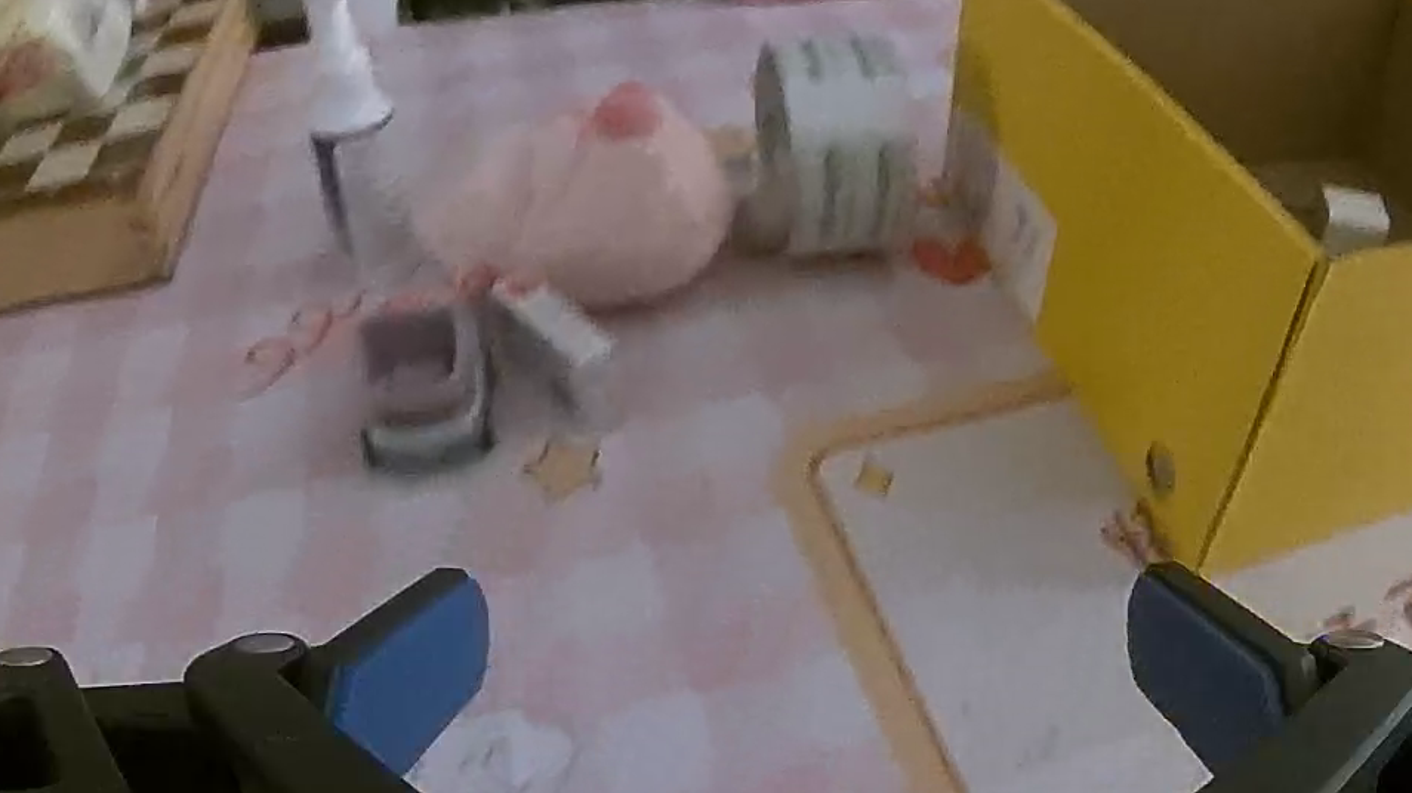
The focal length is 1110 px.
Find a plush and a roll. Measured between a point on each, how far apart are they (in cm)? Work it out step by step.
Plush: pixel (586, 204), depth ≈ 36.1 cm
Roll: pixel (829, 142), depth ≈ 37.8 cm
Gap across the image ≈ 8.4 cm
Depth gap = 37.8 − 36.1 = 1.7 cm
Straight-line distance = √(gap across the image² + depth gap²) = √(8.4² + 1.7²) = 8.6 cm
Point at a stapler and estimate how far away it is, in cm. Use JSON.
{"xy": [422, 389], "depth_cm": 31.8}
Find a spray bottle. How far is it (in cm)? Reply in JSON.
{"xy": [347, 107], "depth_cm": 36.6}
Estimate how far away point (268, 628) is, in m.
0.284
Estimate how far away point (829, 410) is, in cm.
36.5
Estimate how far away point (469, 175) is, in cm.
36.9
